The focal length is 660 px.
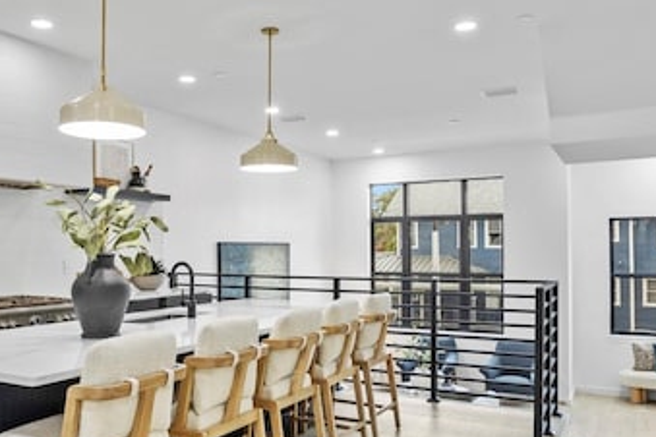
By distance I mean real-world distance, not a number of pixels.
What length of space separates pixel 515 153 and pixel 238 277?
13.9ft

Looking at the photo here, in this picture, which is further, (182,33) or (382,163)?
(382,163)

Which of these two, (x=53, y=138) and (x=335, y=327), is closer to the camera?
(x=335, y=327)

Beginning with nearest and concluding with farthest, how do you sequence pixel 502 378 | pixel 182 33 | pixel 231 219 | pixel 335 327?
pixel 335 327 < pixel 182 33 < pixel 231 219 < pixel 502 378

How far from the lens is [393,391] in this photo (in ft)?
15.0

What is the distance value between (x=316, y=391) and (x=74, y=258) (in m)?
2.86

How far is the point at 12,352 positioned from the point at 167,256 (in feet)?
13.5

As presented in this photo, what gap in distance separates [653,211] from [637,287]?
951 mm

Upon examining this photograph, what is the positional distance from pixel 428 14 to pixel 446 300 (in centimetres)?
602

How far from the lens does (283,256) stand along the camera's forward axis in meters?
8.45

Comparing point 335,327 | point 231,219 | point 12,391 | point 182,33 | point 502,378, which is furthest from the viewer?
point 502,378

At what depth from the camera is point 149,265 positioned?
3.12m

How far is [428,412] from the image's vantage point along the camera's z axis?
5.09 metres

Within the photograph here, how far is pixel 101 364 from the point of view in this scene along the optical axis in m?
1.95

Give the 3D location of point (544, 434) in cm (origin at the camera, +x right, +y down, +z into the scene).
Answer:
(141, 143, 447)

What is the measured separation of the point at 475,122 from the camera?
24.8 ft

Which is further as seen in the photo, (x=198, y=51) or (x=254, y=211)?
(x=254, y=211)

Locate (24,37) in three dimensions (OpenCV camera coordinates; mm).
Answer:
(-2074, -1234, 4327)

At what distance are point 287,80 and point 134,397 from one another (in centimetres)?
391

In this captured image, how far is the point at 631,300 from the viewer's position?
28.7 ft

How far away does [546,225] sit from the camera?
8.81 m

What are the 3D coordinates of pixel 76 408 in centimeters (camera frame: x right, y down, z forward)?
(-77, 58, 191)

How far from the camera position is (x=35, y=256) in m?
5.03
